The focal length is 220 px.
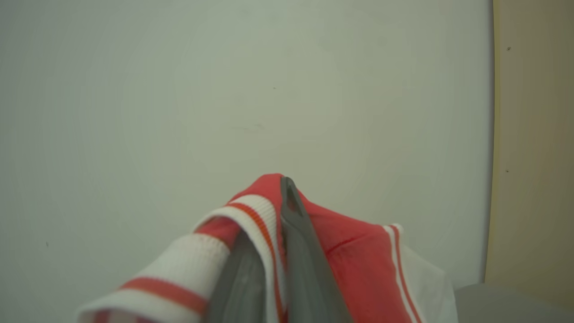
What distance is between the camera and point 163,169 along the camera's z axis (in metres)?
0.438

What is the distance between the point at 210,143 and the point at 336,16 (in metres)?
0.391

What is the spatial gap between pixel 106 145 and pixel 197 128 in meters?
0.175

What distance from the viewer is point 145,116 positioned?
0.415 m

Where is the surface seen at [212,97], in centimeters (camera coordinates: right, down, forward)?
(-14.5, -15.9, 43.4)

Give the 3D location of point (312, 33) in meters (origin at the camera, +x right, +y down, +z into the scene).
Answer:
(0.056, -0.305, 0.461)

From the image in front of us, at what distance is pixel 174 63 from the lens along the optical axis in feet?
1.378

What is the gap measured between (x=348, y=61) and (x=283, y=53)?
16.0 cm

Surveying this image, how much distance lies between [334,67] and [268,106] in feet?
0.584

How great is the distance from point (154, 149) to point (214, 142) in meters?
0.113

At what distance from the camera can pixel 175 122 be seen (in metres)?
0.426

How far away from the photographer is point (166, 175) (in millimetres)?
446

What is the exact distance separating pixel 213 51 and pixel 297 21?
184 mm

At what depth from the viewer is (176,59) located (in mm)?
422

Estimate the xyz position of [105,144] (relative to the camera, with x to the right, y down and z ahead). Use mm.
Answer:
(-346, -63, 413)

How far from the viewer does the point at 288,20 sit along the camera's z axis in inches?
17.61

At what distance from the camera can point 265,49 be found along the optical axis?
45.5 centimetres

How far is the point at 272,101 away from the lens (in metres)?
0.461
